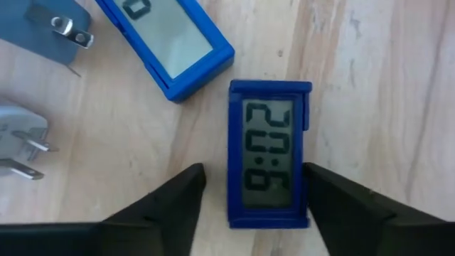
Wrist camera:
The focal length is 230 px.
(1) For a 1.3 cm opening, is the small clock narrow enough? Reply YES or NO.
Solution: NO
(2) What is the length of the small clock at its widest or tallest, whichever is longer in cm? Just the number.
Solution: 5.6
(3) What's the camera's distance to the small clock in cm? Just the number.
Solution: 8.8
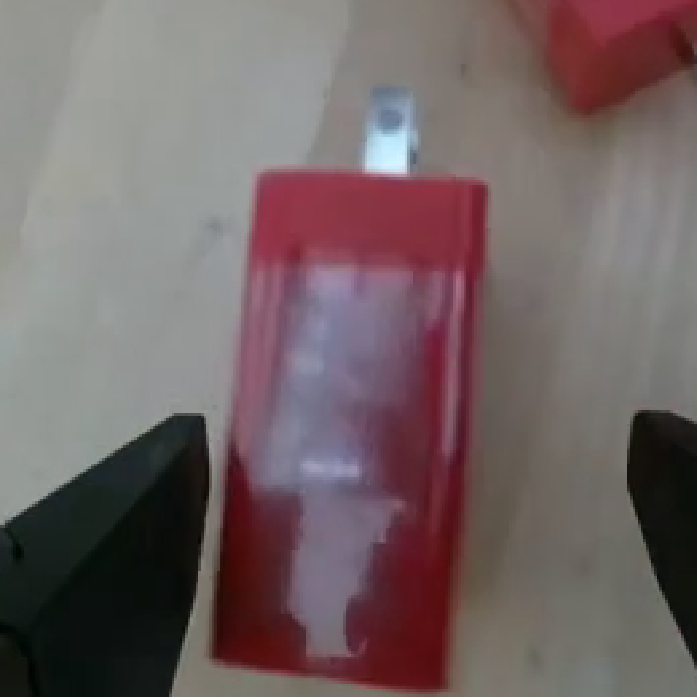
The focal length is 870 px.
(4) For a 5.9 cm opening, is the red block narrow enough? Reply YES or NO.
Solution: YES
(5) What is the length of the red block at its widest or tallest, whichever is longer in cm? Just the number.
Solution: 5.8
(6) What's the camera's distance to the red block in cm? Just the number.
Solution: 10.1
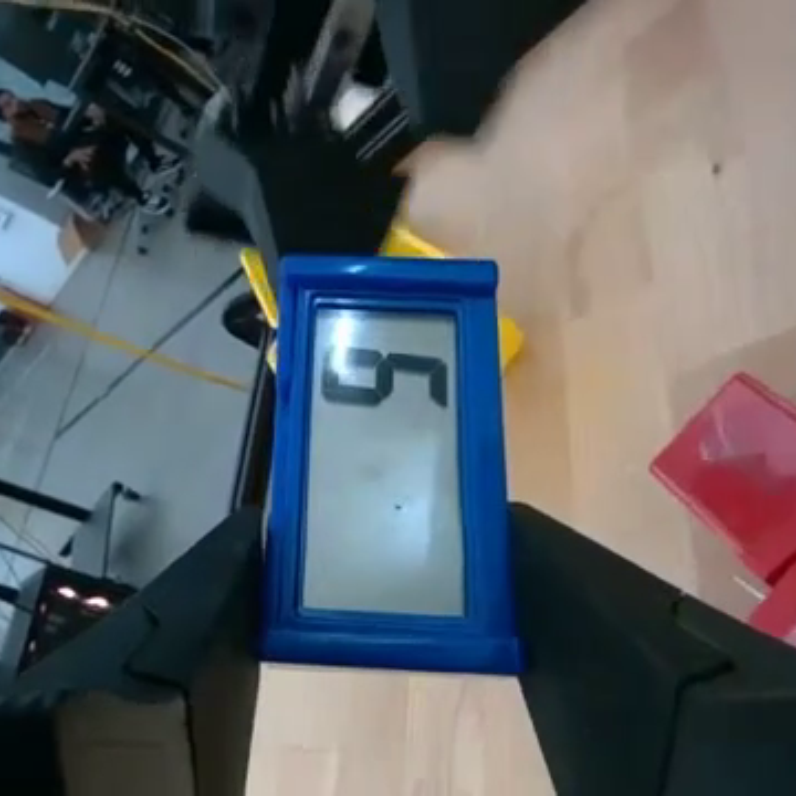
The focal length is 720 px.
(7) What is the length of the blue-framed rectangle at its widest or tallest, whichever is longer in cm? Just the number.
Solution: 5.7
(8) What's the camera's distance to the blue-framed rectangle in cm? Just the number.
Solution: 9.8
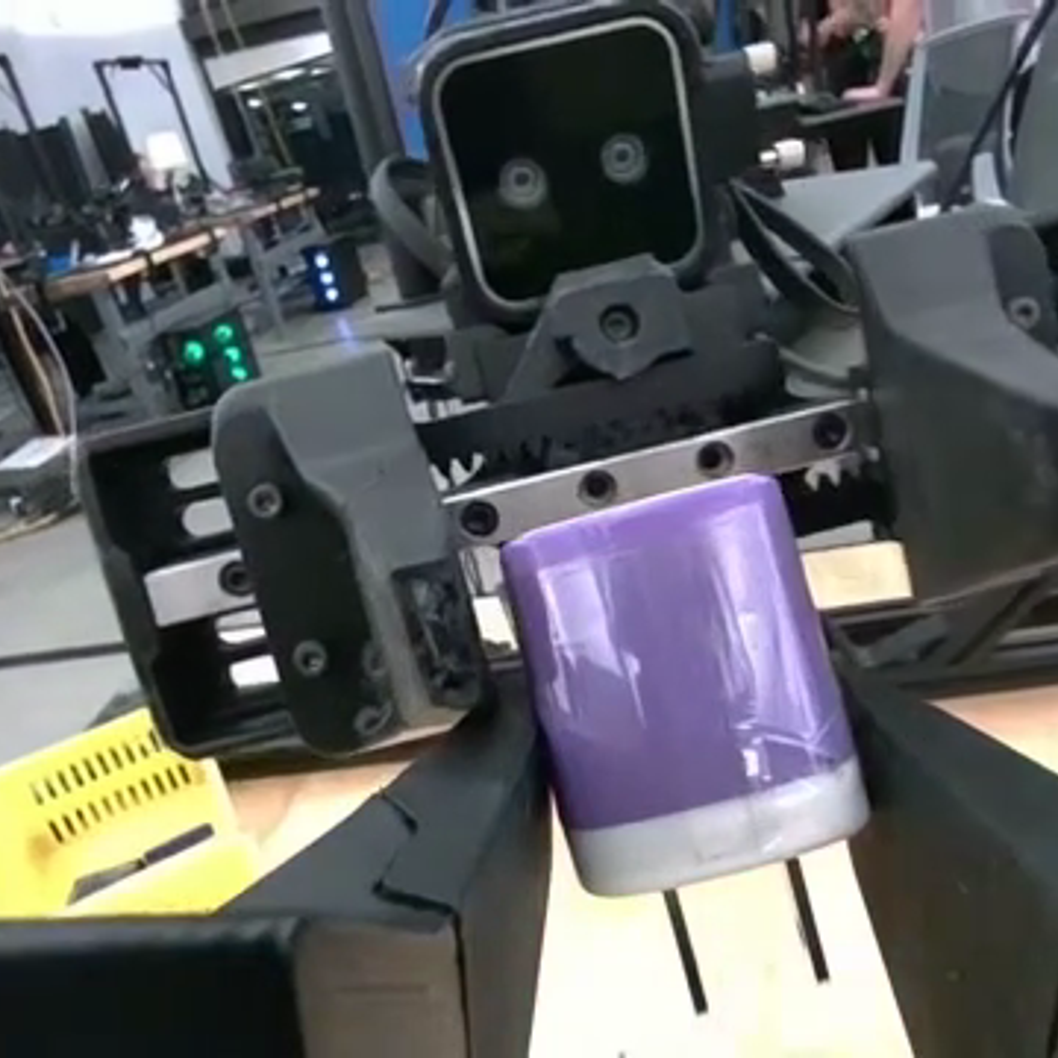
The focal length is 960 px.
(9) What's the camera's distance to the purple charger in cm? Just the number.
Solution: 8.8
